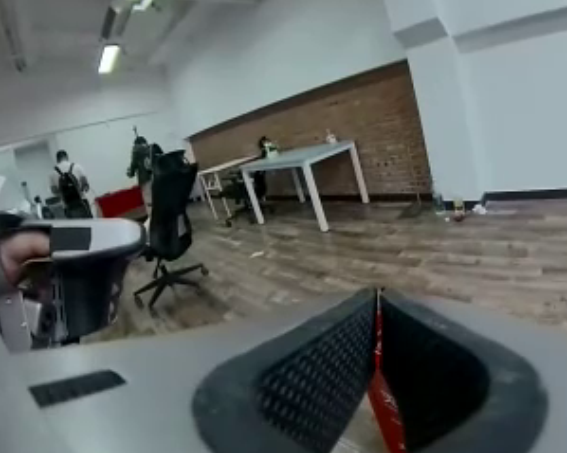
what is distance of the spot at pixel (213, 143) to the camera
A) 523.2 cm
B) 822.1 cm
A)
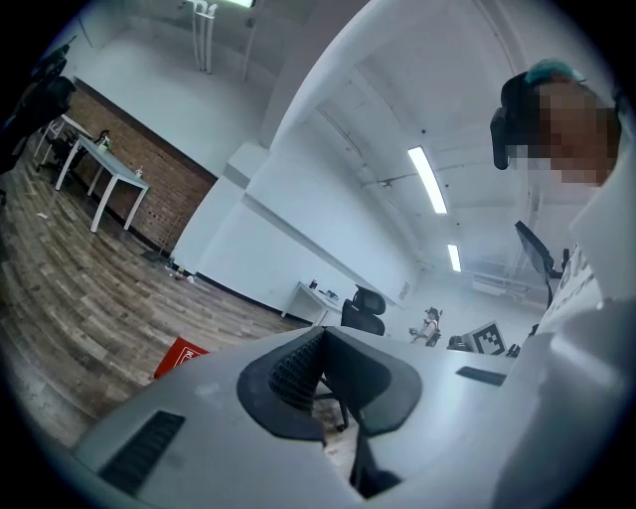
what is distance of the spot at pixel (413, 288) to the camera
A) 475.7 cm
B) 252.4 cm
A)
